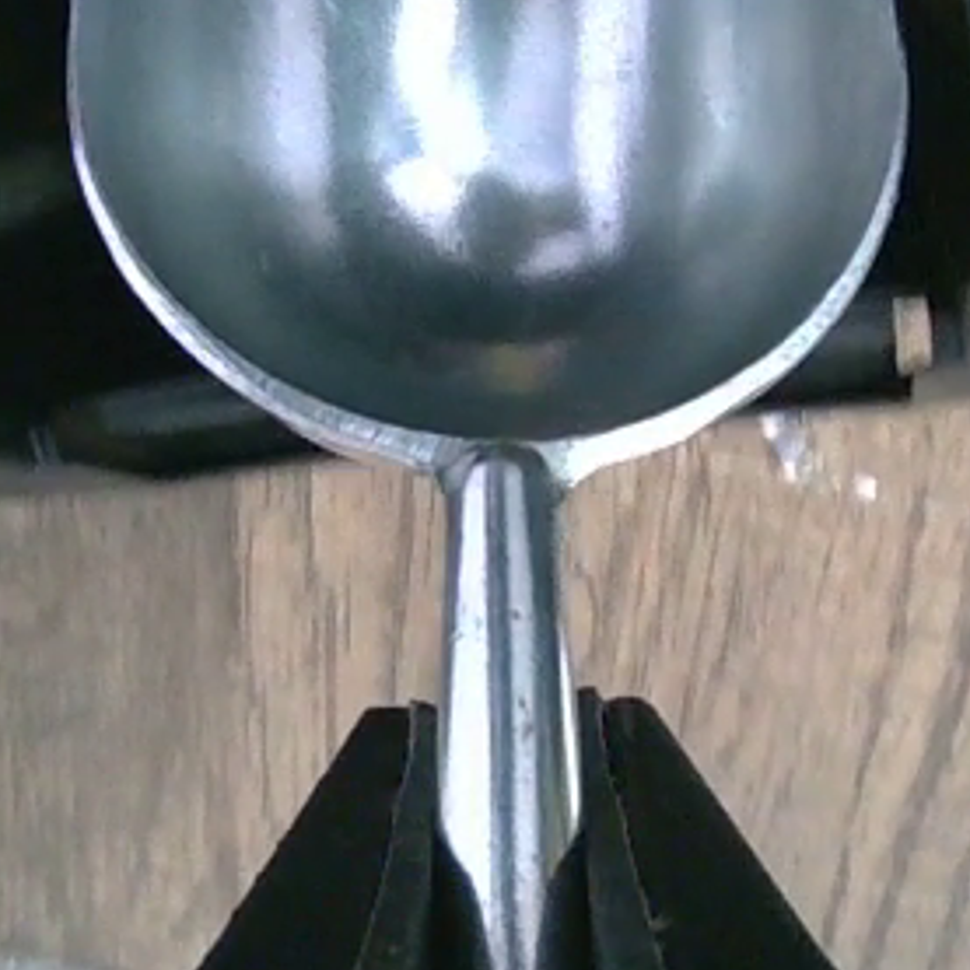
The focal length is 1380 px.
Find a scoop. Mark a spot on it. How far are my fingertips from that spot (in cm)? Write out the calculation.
Where the fingertips would meet: at (513, 781), depth ≈ 9.5 cm
Scoop: at (485, 57), depth ≈ 10.6 cm
Ahead = object depth - fingertip depth = 10.6 - 9.5 = 1.1 cm
Right of the fingertips ≈ -0.2 cm
Down from the fingertips ≈ -5.2 cm
Total distance = sqrt(ahead^2 + right^2 + down^2) = sqrt(1.1^2 + (-0.2)^2 + (-5.2)^2) = 5.3 cm
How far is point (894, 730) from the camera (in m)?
0.209
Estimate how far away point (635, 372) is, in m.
0.090
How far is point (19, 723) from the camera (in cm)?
24.5
